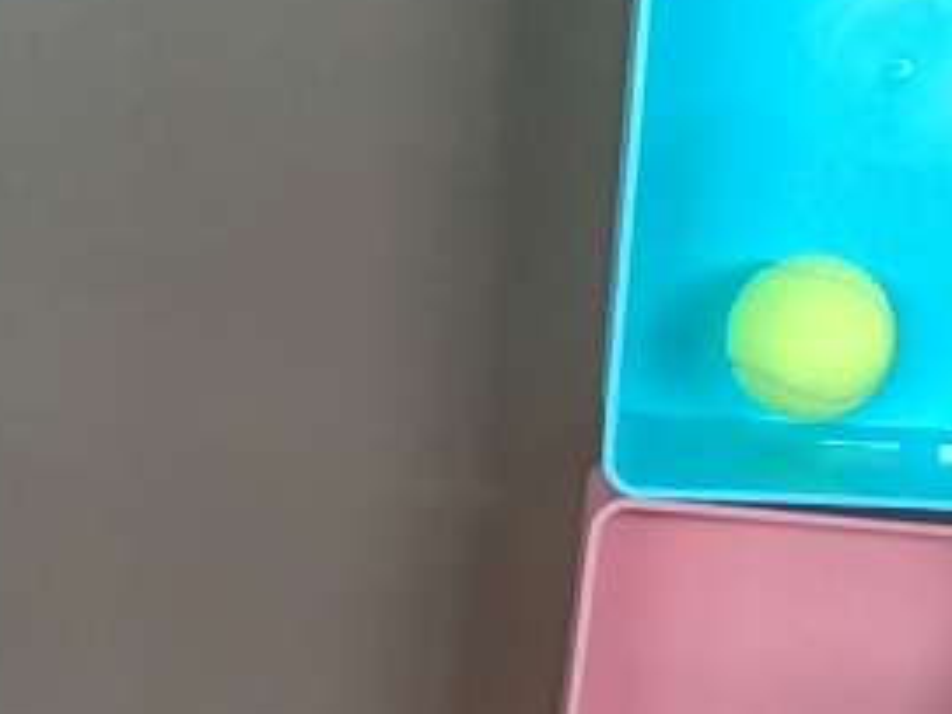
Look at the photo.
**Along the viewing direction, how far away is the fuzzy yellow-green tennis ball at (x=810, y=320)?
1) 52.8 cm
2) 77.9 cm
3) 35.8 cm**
1) 52.8 cm

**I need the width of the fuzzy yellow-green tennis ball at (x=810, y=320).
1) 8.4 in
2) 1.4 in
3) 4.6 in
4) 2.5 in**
4) 2.5 in

